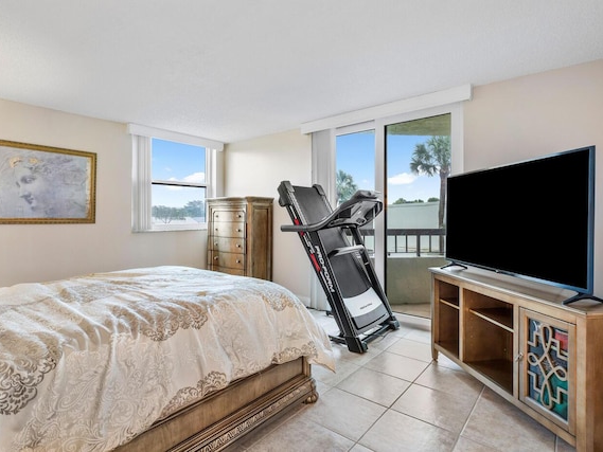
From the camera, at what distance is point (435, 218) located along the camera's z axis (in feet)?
11.7

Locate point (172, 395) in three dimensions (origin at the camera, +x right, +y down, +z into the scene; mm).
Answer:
(-561, 734, 1402)

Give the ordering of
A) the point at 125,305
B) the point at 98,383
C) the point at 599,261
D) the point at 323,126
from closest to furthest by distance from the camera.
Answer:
the point at 98,383
the point at 125,305
the point at 599,261
the point at 323,126

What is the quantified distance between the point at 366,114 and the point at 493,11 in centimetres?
177

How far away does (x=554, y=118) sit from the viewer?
2737mm

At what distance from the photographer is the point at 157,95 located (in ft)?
10.5

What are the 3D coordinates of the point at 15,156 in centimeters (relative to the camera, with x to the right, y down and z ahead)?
(-297, -73, 330)

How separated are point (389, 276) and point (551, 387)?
2064 millimetres

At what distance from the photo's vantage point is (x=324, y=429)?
1.87m

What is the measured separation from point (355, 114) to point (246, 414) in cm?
320

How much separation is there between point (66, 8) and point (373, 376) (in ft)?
10.3

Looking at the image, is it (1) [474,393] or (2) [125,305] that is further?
(1) [474,393]

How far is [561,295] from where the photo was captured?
1941 millimetres

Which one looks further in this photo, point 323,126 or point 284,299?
point 323,126

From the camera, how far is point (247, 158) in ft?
16.7

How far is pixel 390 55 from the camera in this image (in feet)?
8.19

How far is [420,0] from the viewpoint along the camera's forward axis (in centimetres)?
187

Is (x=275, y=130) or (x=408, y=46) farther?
(x=275, y=130)

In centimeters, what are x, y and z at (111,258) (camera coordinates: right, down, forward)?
(-238, 41, 403)

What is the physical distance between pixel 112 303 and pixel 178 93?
2.24 m

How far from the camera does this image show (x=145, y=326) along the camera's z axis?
1448 millimetres

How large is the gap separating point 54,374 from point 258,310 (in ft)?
3.25

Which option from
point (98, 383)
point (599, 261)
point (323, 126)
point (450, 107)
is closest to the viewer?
point (98, 383)
